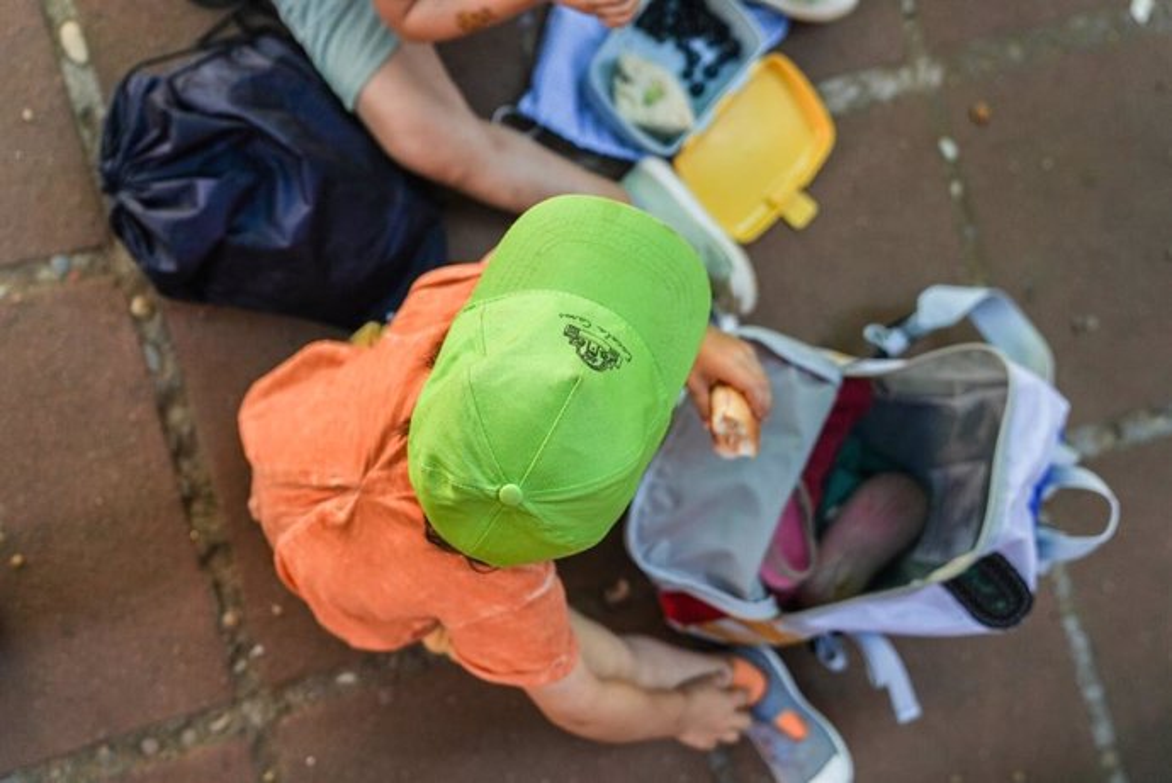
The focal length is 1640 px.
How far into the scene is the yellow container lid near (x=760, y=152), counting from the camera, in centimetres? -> 146.7 centimetres
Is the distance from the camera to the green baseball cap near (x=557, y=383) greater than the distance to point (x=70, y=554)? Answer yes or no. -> no
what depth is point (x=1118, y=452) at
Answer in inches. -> 60.6 inches
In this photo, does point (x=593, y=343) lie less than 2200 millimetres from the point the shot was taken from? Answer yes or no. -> yes
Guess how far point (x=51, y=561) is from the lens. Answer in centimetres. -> 135.7 centimetres
